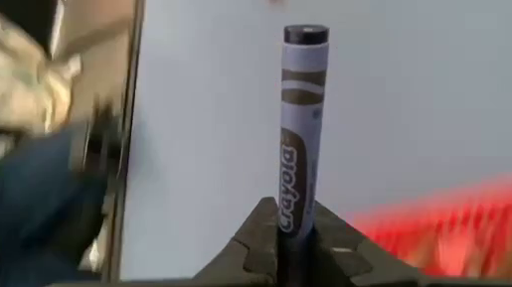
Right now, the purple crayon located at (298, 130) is 4.6 cm from the gripper tips.
